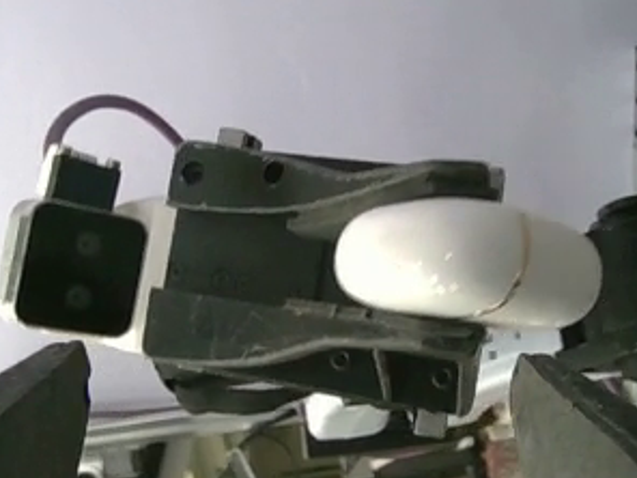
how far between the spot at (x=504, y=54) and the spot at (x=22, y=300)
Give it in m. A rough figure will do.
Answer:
Close to 0.53 metres.
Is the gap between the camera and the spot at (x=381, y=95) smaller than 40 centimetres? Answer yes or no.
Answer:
no
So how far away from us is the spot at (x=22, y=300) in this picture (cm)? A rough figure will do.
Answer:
Approximately 26 centimetres.
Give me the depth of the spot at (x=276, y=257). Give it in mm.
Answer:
The depth is 259 millimetres.
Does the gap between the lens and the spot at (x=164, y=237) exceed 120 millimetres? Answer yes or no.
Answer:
yes
